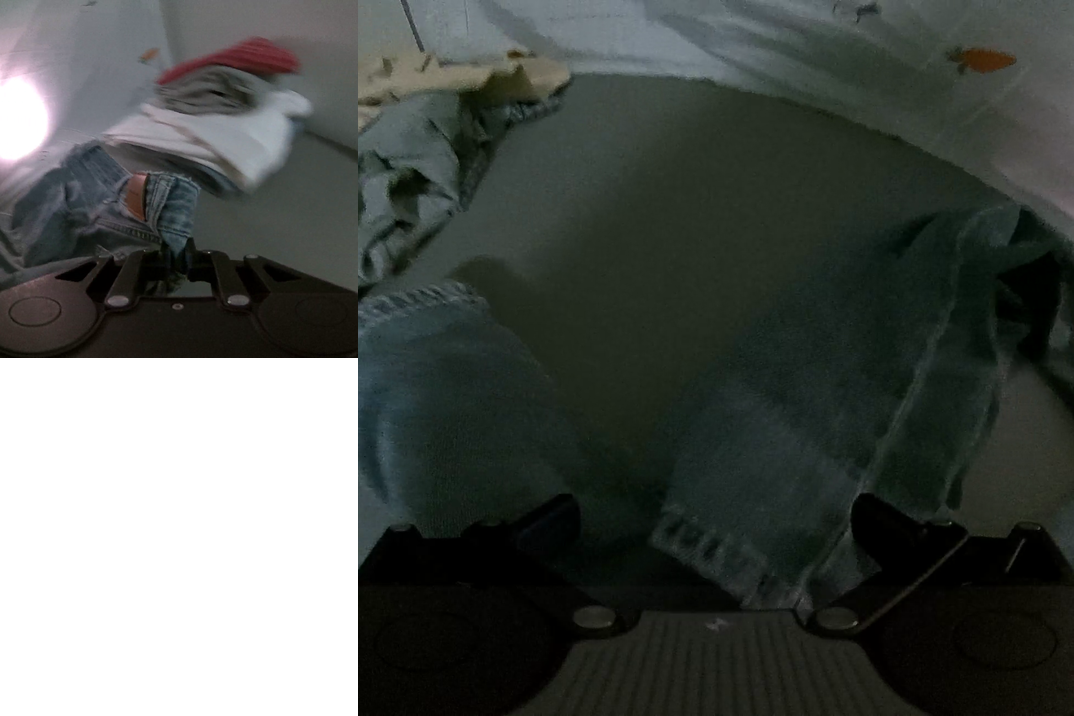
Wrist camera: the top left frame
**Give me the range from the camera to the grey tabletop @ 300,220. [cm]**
22.9cm

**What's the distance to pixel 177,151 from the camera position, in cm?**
29.7cm

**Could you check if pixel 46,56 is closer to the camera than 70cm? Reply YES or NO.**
YES

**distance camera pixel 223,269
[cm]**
7.5cm

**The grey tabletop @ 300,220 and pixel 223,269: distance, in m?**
0.208m

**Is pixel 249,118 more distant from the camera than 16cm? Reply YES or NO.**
YES

